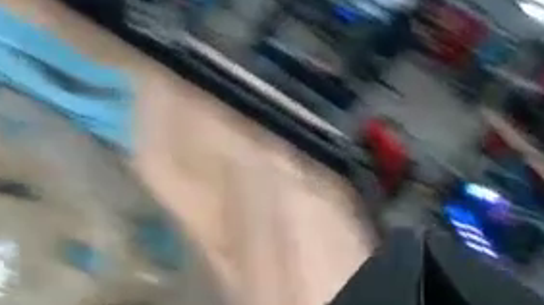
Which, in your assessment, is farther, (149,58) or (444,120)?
(444,120)

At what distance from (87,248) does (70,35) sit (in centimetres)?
33.3

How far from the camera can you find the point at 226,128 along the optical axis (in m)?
0.683

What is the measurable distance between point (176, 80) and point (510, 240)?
10.275 feet

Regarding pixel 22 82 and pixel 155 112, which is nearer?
pixel 22 82

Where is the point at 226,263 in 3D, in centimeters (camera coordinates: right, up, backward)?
(-3.1, -8.0, -46.0)

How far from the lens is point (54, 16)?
66.1 cm

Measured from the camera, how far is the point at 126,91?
23.36 inches

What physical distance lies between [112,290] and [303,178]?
391mm

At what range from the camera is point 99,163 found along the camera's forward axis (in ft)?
1.430

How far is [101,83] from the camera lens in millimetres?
571

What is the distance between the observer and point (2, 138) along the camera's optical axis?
0.403 m

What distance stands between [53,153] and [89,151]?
2.6 cm

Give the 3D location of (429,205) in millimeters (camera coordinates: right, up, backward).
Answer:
(905, -304, -3511)

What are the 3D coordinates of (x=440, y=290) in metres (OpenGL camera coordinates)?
(0.023, -0.018, -0.082)

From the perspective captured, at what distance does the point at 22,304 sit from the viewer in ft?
1.021

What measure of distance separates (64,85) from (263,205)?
0.194m

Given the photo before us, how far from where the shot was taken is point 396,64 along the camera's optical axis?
359.3 cm

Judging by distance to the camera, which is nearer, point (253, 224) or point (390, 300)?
point (390, 300)

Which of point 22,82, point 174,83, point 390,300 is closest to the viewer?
point 390,300

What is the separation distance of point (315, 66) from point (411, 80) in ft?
1.898

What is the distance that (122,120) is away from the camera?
54.4cm

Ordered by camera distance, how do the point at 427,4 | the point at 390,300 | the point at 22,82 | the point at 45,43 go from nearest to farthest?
the point at 390,300 < the point at 22,82 < the point at 45,43 < the point at 427,4
